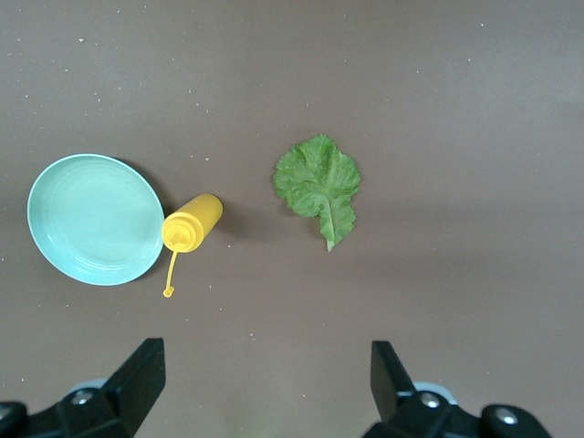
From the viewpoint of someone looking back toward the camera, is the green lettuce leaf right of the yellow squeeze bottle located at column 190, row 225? no
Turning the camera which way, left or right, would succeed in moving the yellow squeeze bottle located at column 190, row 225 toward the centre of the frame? left
